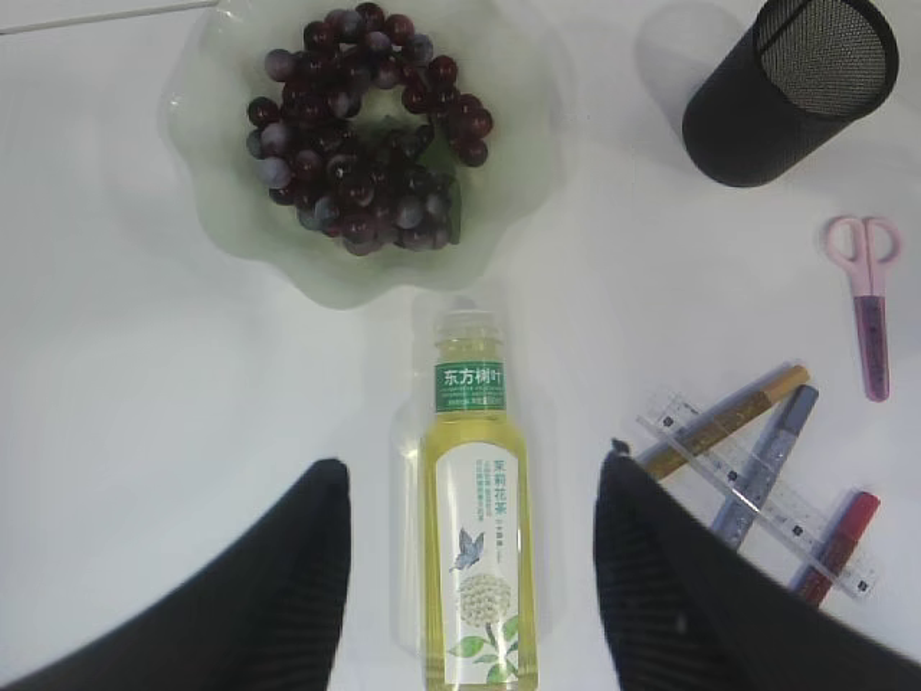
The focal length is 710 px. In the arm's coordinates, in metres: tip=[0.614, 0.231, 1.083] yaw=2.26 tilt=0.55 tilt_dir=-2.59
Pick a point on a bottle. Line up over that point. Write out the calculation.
Bottle: pixel (478, 626)
Where the gripper would land: (423, 465)
Error right in the image ≈ 0.030 m
Error up in the image ≈ -0.079 m
Image right, in the arm's axes = (cos(yaw), sin(yaw)) = (cos(2.26), sin(2.26)) = (-0.636, 0.772)
Image up, in the arm's axes = (-sin(yaw), cos(yaw)) = (-0.772, -0.636)
Move = error right · image right + error up · image up = 0.030 · (-0.636, 0.772) + (-0.079) · (-0.772, -0.636) = (0.042, 0.073) m
Goal = tip + move = (0.614, 0.231) + (0.042, 0.073) = (0.656, 0.304) m
Length of the move = √(0.042² + 0.073²) = 0.084 m
Lined up already (within 0.02 m)? 0.084 ≥ 0.02, so no
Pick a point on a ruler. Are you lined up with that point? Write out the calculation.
Ruler: pixel (730, 464)
Where the gripper would land: (423, 465)
Error right in the image ≈ 0.191 m
Error up in the image ≈ 0.002 m
Image right, in the arm's axes = (cos(yaw), sin(yaw)) = (cos(2.26), sin(2.26)) = (-0.636, 0.772)
Image up, in the arm's axes = (-sin(yaw), cos(yaw)) = (-0.772, -0.636)
Move = error right · image right + error up · image up = 0.191 · (-0.636, 0.772) + 0.002 · (-0.772, -0.636) = (-0.123, 0.146) m
Goal = tip + move = (0.614, 0.231) + (-0.123, 0.146) = (0.491, 0.377) m
Length of the move = √((-0.123)² + 0.146²) = 0.191 m
Lined up (within 0.02 m)? 0.191 ≥ 0.02, so no
